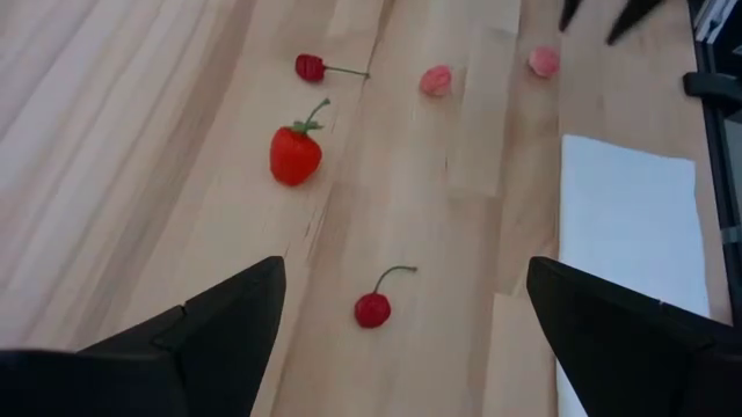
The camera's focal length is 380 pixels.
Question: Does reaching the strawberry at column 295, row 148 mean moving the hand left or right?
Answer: left

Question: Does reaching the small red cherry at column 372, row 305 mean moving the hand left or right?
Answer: left

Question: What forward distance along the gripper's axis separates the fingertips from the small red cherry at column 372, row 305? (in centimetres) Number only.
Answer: 12.6

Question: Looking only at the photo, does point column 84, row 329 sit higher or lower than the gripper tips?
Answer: lower

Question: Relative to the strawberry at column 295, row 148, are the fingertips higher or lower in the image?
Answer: lower

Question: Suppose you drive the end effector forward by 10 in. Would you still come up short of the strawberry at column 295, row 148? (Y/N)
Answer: N

